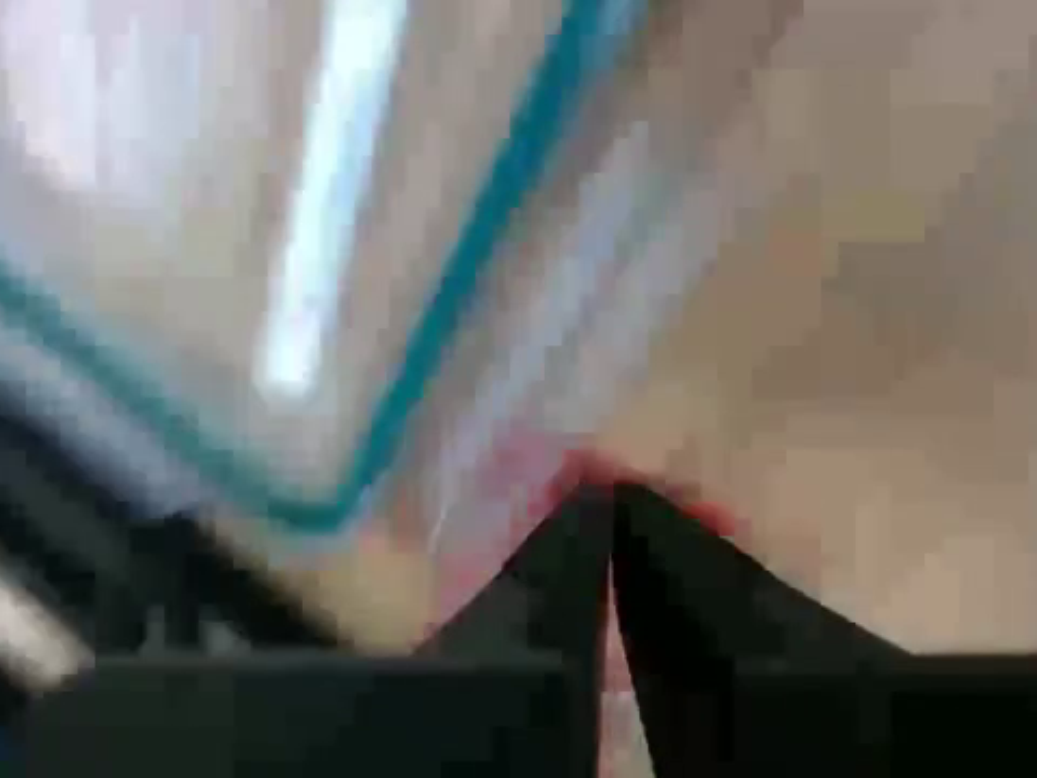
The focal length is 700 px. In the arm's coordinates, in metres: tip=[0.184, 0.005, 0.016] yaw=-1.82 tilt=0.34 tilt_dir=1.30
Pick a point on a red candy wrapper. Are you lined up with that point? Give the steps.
Red candy wrapper: at (584, 463)
Going straight down, the gripper lands at: (654, 444)
Gap right in the image ≈ -0.015 m
Gap up in the image ≈ -0.007 m
Image right, in the arm's axes = (cos(yaw), sin(yaw)) = (cos(-1.82), sin(-1.82)) = (-0.247, -0.969)
Image up, in the arm's axes = (-sin(yaw), cos(yaw)) = (0.969, -0.247)
Move = gap right × image right + gap up × image up = -0.015 × (-0.247, -0.969) + (-0.007) × (0.969, -0.247) = (-0.003, 0.016) m
New position = tip + move = (0.184, 0.005) + (-0.003, 0.016) = (0.181, 0.021) m
Length of the move = √((-0.003)² + 0.016²) = 0.016 m
Lined up (within 0.02 m)? 0.016 < 0.02, so yes
